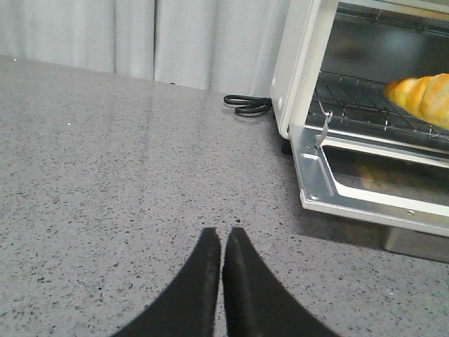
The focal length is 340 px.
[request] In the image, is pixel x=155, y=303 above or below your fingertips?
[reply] below
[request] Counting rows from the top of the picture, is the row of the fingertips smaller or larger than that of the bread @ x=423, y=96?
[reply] larger
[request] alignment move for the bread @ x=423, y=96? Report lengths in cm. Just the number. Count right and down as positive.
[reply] (21.2, 0.0)
